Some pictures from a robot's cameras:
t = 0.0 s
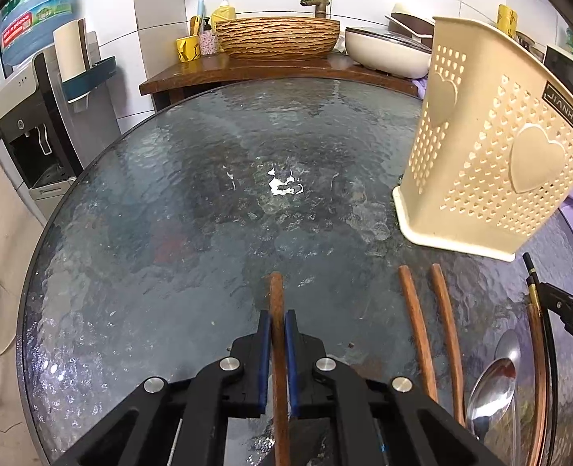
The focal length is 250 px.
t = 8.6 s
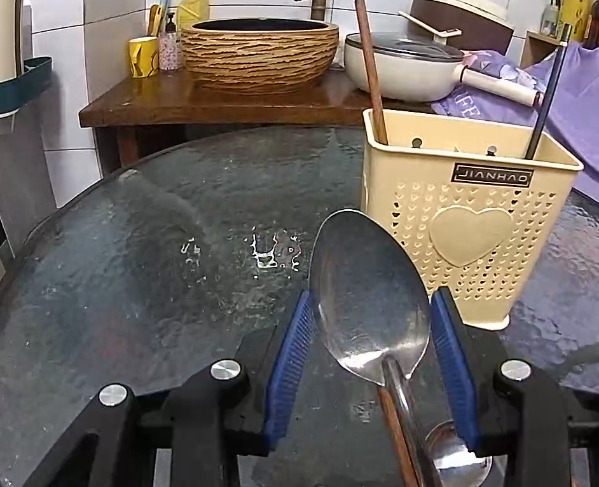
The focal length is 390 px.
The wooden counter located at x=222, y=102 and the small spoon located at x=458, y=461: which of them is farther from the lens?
I'd go with the wooden counter.
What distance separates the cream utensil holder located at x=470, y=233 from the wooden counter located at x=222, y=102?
Roughly 672 millimetres in a straight line.
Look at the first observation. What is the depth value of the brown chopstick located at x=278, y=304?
The brown chopstick located at x=278, y=304 sits about 128 millimetres away.
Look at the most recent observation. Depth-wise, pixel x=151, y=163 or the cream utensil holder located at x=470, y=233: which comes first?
Looks like the cream utensil holder located at x=470, y=233.
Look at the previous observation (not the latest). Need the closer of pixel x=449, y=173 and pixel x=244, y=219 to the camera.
Pixel x=449, y=173 sits closer.
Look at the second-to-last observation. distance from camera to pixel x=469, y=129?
It's about 94 millimetres away.
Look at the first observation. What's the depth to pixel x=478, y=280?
About 149 millimetres.
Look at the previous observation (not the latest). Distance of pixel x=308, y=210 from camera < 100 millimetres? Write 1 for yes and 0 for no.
0
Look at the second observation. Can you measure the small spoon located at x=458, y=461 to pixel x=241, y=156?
Estimated: 484 millimetres.
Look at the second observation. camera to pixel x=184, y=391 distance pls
I'd say 78 millimetres.
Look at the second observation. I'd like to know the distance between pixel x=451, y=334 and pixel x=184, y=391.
approx 67 millimetres
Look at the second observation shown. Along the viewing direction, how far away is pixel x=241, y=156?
Around 562 millimetres.
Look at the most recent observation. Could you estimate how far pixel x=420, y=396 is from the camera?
It's about 253 millimetres away.
